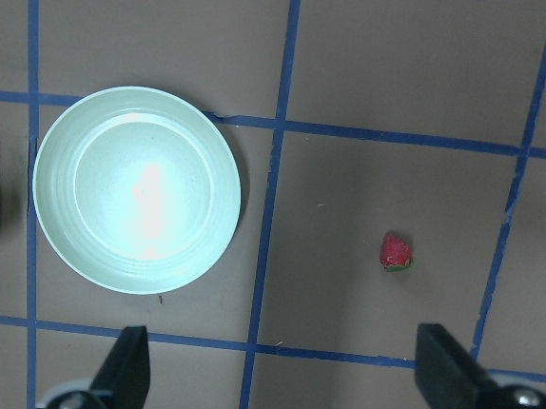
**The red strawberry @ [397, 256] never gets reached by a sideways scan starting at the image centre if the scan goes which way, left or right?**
Left

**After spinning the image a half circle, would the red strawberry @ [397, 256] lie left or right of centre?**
Left

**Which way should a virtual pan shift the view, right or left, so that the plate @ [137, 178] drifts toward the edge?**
Right

